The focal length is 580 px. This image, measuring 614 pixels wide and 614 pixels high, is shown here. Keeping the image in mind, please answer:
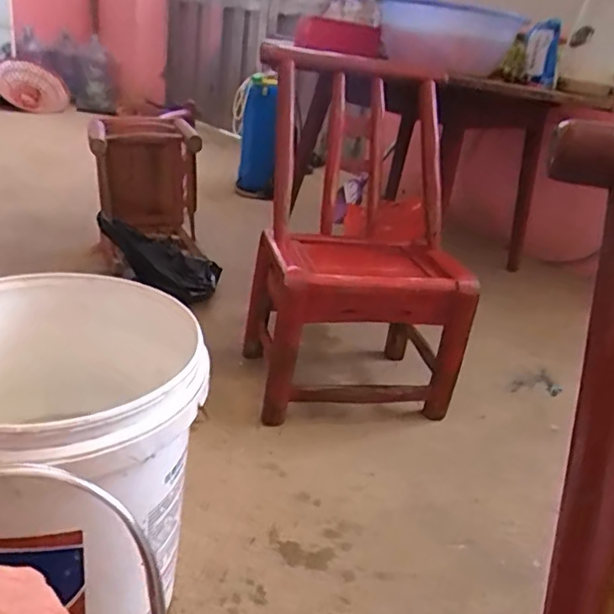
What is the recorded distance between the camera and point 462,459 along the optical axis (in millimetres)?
1085

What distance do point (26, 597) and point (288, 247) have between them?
80.6cm

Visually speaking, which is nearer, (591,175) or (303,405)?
(591,175)

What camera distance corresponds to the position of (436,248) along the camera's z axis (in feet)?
3.81

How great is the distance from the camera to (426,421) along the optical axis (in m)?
1.15

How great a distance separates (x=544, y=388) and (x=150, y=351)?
3.174 ft

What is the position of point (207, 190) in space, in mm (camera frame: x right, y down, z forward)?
(-400, -468, 2313)

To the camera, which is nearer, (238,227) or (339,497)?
(339,497)

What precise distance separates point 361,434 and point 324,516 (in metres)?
0.22

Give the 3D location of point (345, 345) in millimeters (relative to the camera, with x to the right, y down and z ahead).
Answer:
(98, 98, 1480)

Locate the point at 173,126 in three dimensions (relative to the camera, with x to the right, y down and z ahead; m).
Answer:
(-0.387, -0.523, 1.672)

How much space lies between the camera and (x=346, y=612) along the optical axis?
0.76m

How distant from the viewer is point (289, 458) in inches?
39.54

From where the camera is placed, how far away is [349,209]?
202.7 centimetres

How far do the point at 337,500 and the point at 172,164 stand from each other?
1.25 meters

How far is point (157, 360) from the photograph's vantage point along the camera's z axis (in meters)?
0.73

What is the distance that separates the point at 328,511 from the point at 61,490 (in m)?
0.52

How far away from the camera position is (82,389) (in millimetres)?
745

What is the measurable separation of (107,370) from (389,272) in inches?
21.37

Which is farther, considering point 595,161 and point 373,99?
point 373,99

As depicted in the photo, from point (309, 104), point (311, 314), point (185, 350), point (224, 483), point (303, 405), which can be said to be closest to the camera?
point (185, 350)

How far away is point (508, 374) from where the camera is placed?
147.5 centimetres

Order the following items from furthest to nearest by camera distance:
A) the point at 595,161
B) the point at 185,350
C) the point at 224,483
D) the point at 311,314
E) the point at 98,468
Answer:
the point at 311,314 > the point at 224,483 > the point at 185,350 > the point at 98,468 > the point at 595,161
